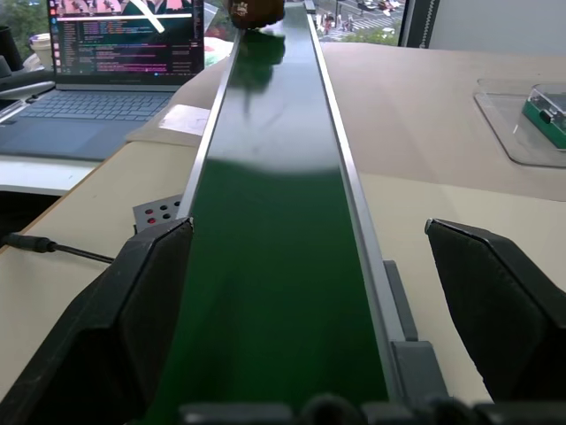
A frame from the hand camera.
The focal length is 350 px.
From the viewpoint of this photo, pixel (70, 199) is 11.4 inches away.
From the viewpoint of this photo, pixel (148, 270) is 2.7 inches away.
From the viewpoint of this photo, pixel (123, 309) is 2.4 inches away.
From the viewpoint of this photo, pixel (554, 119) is 13.0 inches away.
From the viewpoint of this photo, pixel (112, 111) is 22.3 inches away.
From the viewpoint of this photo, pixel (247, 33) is 15.5 inches away.
